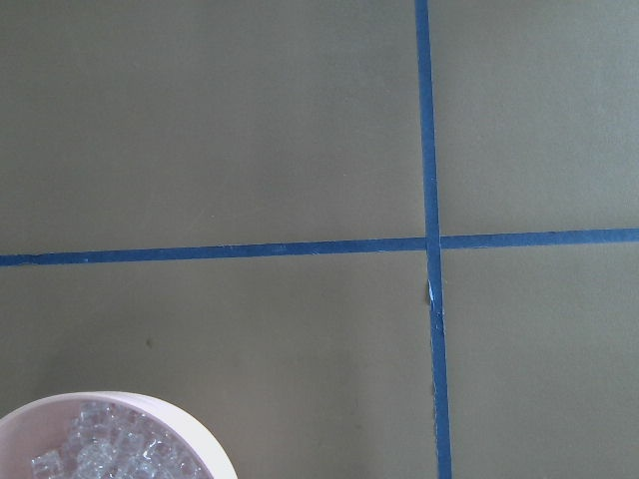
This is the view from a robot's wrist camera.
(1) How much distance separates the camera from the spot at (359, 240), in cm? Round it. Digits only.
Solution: 37
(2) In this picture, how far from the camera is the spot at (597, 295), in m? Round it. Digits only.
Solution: 0.34
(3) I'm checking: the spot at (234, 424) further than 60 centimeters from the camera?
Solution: no
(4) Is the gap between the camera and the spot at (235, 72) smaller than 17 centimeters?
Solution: no
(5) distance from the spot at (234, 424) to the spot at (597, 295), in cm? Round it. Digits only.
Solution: 30
